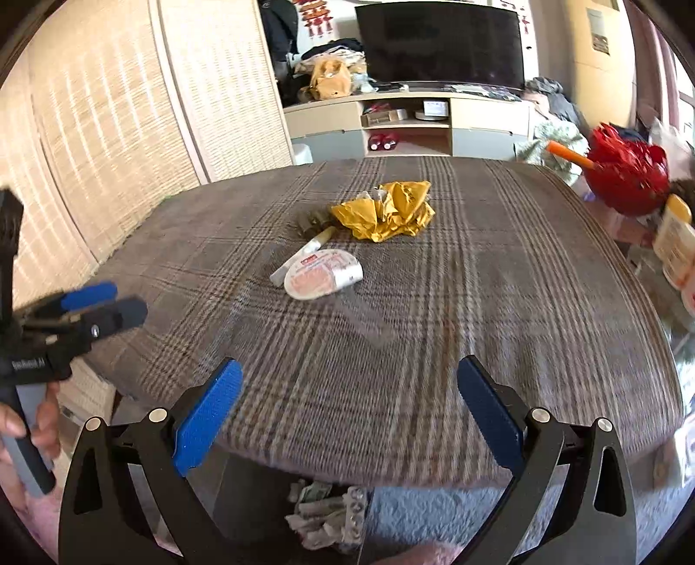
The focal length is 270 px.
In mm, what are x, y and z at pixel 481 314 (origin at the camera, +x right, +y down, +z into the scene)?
(108, 23, 197)

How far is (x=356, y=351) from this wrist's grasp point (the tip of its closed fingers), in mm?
66

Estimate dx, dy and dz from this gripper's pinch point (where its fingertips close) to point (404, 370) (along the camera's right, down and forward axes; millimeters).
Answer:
(38, 22, 47)

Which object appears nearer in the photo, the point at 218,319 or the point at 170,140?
the point at 218,319

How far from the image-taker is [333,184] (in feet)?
1.40

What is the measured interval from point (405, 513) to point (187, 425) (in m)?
0.50

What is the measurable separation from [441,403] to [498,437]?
93 millimetres

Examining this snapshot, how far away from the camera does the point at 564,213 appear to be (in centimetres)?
28.2

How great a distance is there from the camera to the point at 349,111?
1.26 m

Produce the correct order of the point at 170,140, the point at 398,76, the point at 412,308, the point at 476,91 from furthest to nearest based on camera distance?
the point at 398,76 → the point at 476,91 → the point at 170,140 → the point at 412,308

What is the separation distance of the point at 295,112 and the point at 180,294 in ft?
4.75

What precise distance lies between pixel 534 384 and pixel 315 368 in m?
0.16

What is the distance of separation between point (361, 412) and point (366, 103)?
160.4 centimetres

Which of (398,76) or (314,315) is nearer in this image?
(314,315)

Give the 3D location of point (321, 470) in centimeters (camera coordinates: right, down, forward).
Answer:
(-1.7, 11.5, 13.9)

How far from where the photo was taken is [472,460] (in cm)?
12.2

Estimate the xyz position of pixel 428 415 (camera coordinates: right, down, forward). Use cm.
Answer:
(5.1, 8.2, 15.0)

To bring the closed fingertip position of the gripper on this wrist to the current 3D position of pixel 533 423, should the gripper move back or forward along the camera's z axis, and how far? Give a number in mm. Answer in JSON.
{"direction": "back", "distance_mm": 72}

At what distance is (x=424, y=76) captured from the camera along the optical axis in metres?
1.27

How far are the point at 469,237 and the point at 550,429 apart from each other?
0.25m

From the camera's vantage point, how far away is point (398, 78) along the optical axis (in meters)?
1.32

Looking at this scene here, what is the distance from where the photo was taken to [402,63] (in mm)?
1237

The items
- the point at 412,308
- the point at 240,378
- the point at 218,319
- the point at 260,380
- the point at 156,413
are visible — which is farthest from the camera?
the point at 218,319

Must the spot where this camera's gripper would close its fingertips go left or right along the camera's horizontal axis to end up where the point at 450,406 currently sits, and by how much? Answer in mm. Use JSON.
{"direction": "right", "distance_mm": 65}

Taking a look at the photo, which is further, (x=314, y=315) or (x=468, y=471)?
(x=314, y=315)

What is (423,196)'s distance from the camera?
0.25m

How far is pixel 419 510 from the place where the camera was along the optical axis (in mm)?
350
